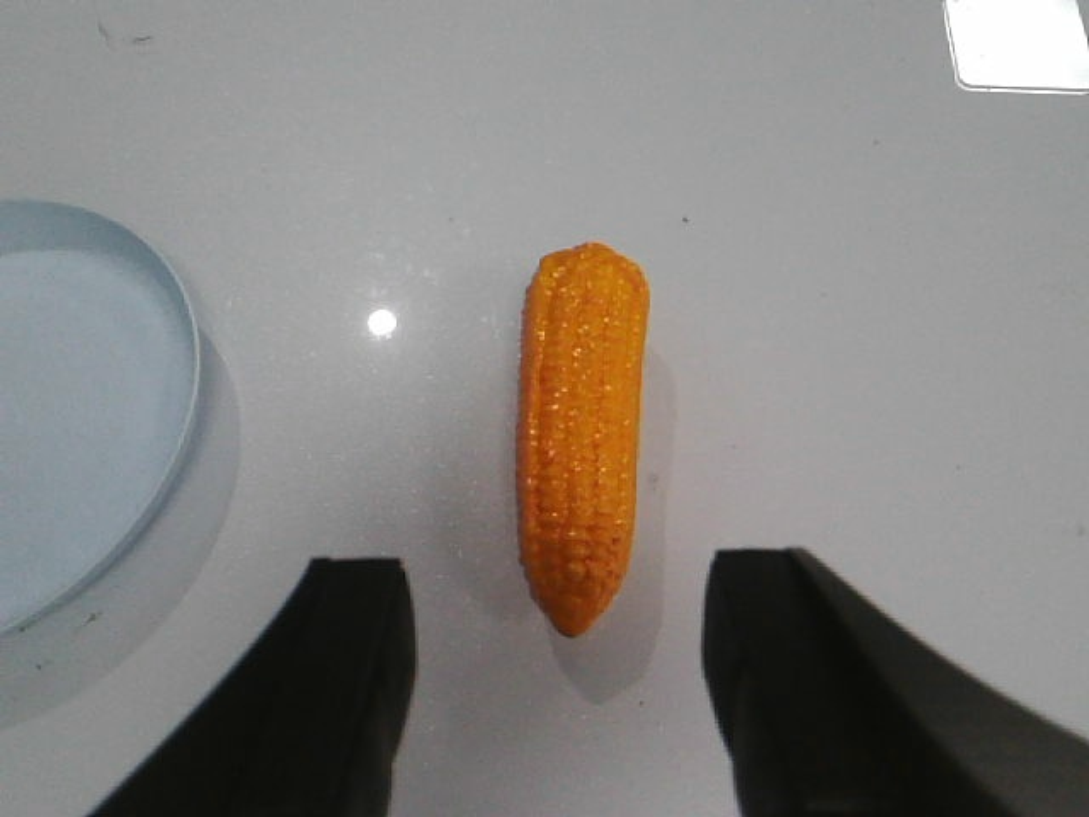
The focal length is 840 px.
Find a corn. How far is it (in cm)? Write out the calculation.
Pixel: (587, 297)
Endpoints: (565, 633), (589, 244)
Apparent size = sqrt((589 - 565)^2 + (633 - 244)^2) = 390 px
Physical size ≈ 13.3 cm
Depth = focal length * physical size / apparent size = 840 * 13.3 / 390 = 28.6 cm
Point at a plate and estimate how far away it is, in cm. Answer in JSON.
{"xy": [99, 348], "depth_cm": 33.2}
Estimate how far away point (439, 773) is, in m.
0.26
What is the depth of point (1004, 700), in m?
0.08
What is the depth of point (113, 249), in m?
0.35
